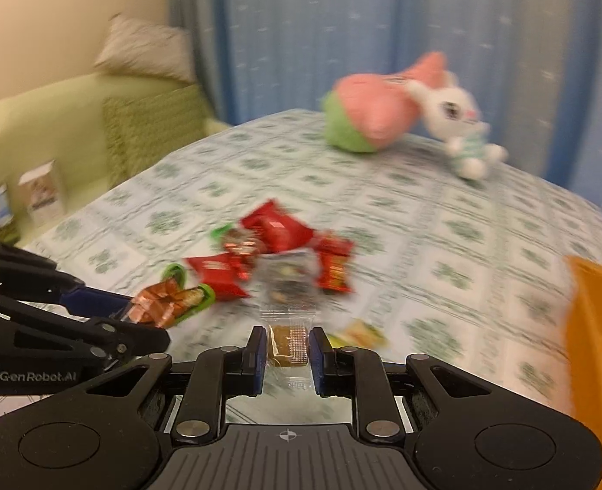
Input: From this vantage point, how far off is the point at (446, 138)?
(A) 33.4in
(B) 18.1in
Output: (B)
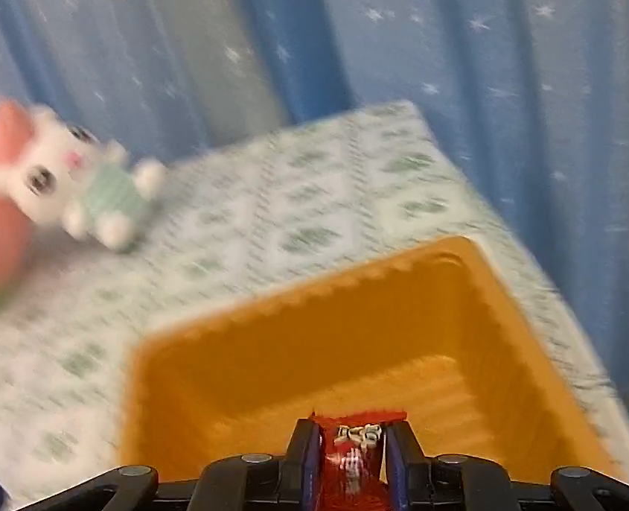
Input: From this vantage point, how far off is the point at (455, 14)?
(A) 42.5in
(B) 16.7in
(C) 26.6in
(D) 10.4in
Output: (C)
